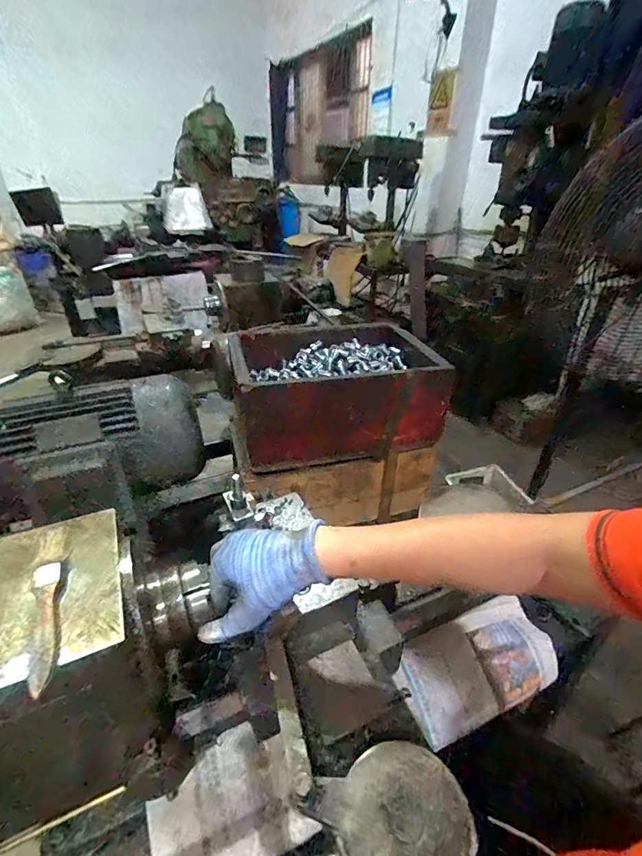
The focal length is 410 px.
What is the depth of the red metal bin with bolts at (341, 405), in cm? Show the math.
Opposite edges: (233, 403), (454, 376)
True span ≈ 41.1 cm
Span in the image = √((454 − 233)² + (403 − 376)²) = 223 px
Depth = focal length × true span ÷ span in the image = 410 × 41.1 ÷ 223 = 75.6 cm
